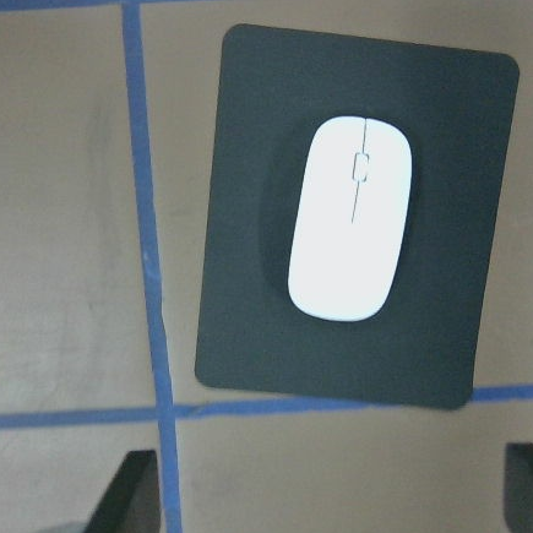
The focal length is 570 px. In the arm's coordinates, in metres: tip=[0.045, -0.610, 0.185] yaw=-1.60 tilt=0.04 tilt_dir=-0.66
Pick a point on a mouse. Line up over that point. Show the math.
Mouse: pixel (353, 235)
Going straight down, the gripper lands at: (299, 329)
Gap right in the picture ≈ 0.028 m
Gap up in the picture ≈ 0.055 m
Picture right, in the arm's axes = (cos(yaw), sin(yaw)) = (cos(-1.60), sin(-1.60)) = (-0.029, -1.000)
Picture up, in the arm's axes = (-sin(yaw), cos(yaw)) = (1.000, -0.029)
Move = gap right × picture right + gap up × picture up = 0.028 × (-0.029, -1.000) + 0.055 × (1.000, -0.029) = (0.054, -0.030) m
Goal = tip + move = (0.045, -0.610) + (0.054, -0.030) = (0.099, -0.640) m
Length of the move = √(0.054² + (-0.030)²) = 0.062 m
Lined up to begin with (within 0.02 m)? 0.062 ≥ 0.02, so no
